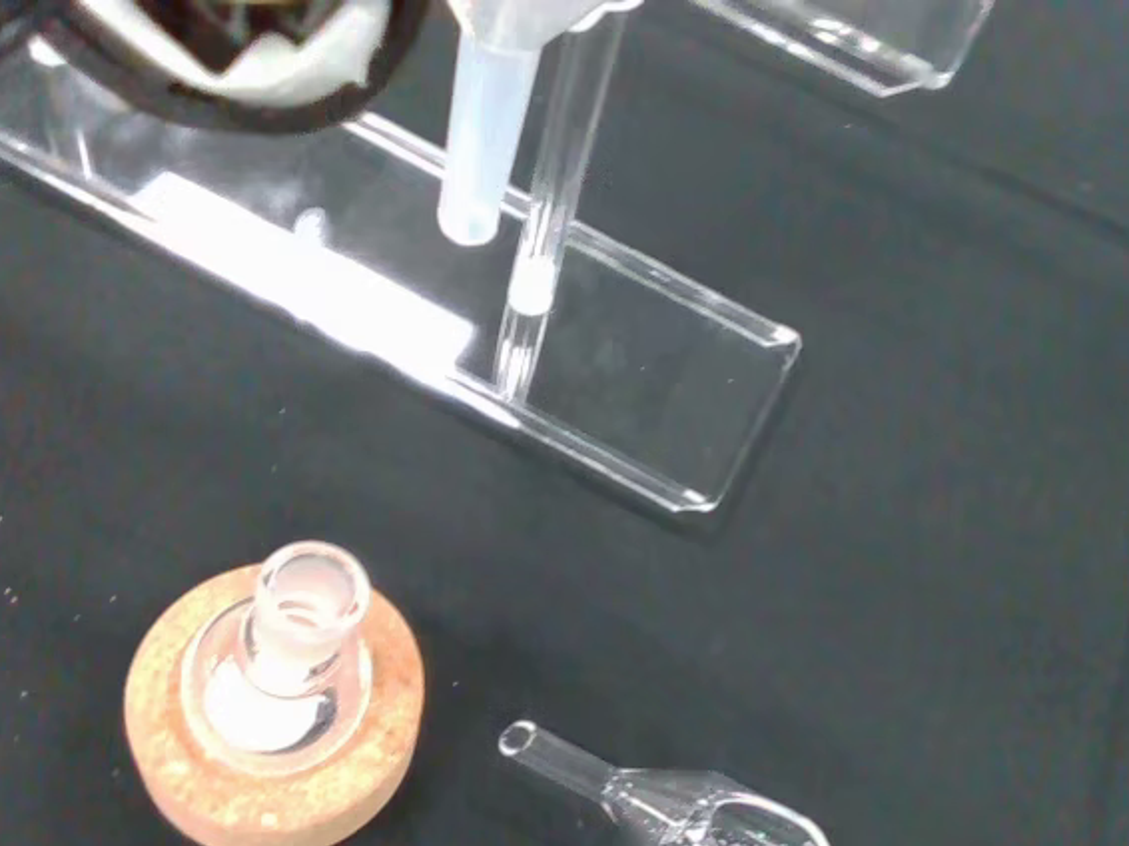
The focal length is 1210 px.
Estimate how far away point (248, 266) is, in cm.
44.9
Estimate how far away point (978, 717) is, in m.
0.418
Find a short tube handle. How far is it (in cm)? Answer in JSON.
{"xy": [561, 759], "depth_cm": 37.7}
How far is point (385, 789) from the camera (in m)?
0.347
